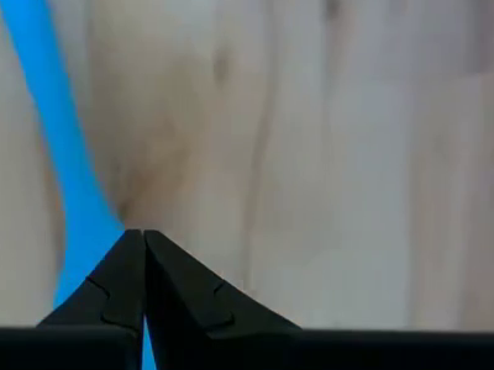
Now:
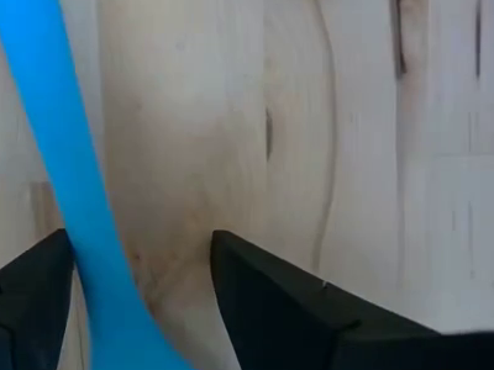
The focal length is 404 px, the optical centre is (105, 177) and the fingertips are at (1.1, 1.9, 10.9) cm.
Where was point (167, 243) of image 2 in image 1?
[139, 157]
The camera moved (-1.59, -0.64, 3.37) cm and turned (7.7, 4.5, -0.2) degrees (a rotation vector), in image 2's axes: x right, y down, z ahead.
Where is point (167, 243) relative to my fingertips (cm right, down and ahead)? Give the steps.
Same point in image 1: (139, 157)
Lens distortion: small
Without the rotation = (139, 157) rotated by (-7.7, -4.5, 0.2) degrees = (107, 211)
Shift in x = 107 - 167 = -60 px
Pixels from centre = 107 - 105 = 2 px
Depth = (focal length * move right - pixels from centre * move ahead) / shift = (404 * (-1.59) - 2 * 3.37) / (-60) = (-642.36 - 6.74) / (-60) = -649.1 / (-60) = 10.8 cm
Right of the camera = (x - centre x) * depth / focal length = (167 - 105) * 10.8 / 404 = 1.7 cm
Down from the camera = (y - centre y) * depth / focal length = (243 - 177) * 10.8 / 404 = 1.8 cm
From the fingertips = (right, down, depth) - fingertips = (1.7, 1.8, 10.8) - (1.1, 1.9, 10.9) = (0.6, -0.1, -0.1) cm
Between the fingers? yes
